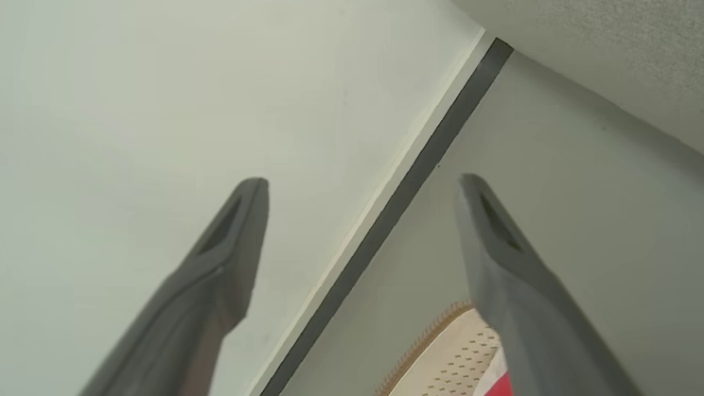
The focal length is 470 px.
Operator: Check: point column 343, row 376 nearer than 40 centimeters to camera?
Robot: No.
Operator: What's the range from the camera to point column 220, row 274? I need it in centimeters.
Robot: 9.6 centimeters.
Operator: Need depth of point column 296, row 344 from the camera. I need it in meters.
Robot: 0.907 meters.
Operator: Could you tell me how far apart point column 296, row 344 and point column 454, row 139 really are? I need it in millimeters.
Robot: 494 millimeters.
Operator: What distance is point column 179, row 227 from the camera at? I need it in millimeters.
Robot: 715 millimeters.
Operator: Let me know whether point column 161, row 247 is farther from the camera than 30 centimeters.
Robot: Yes.
